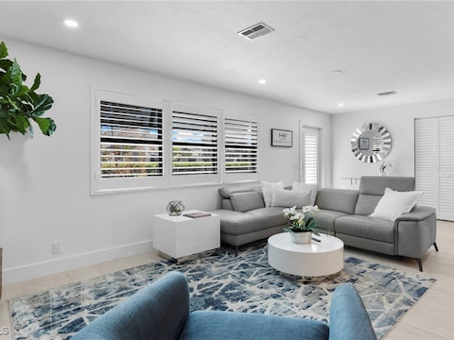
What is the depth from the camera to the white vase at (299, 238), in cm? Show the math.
Edges: (290, 235), (312, 234)
Physical span across the line of sight ≈ 22.7 cm
Apparent span = sqrt((312 - 290)^2 + (235 - 234)^2) = 22 px
Focal length ≈ 290 px
Distance from the camera = focal length * physical span / apparent span = 290 * 22.7 / 22 = 299.2 cm
